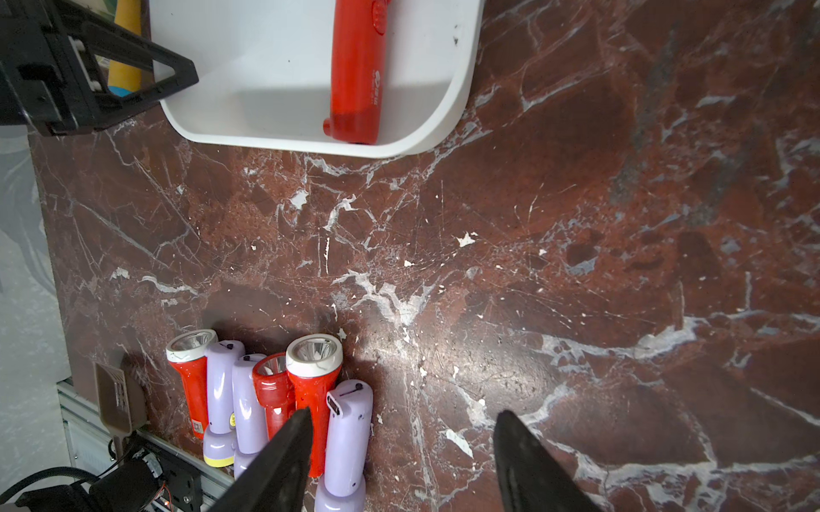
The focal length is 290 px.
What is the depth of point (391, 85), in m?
0.218
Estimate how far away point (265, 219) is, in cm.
29.0
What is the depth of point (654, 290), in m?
0.176
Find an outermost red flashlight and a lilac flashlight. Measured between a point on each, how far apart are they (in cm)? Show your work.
Outermost red flashlight: at (186, 347), depth ≈ 32.0 cm
Lilac flashlight: at (340, 493), depth ≈ 25.6 cm
Offset across the image ≈ 21.0 cm
Depth offset = 32.0 - 25.6 = 6.4 cm
Total distance = √(offset across the image² + depth offset²) = √(21.0² + 6.4²) = 22.0 cm
